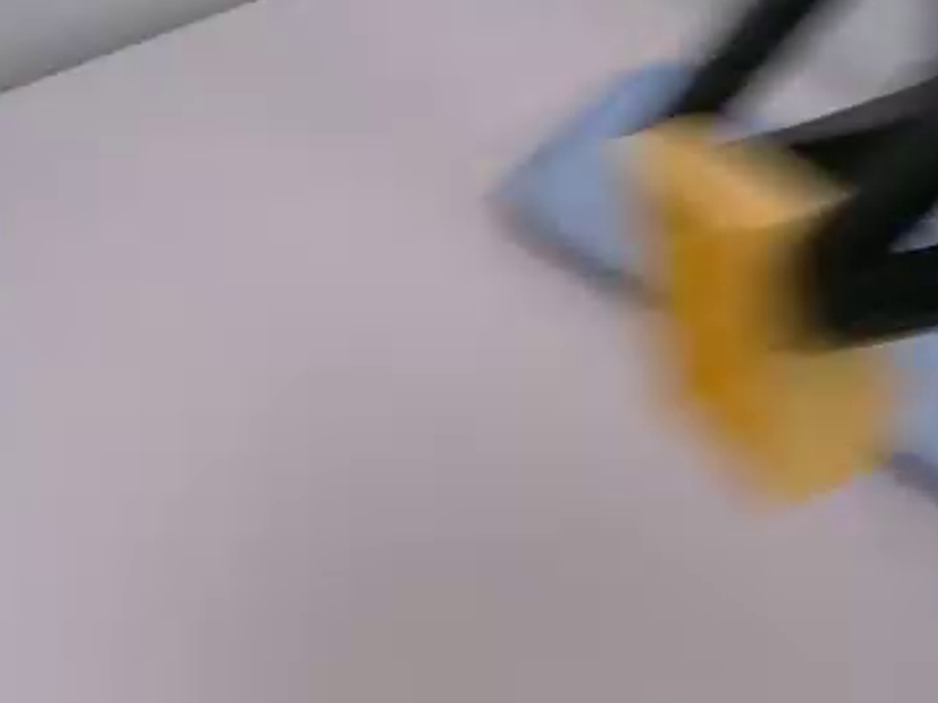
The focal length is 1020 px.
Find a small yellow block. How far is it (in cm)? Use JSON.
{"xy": [803, 408], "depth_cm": 12.9}
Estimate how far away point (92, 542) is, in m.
0.309
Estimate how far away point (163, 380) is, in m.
0.364
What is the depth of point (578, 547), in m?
0.385
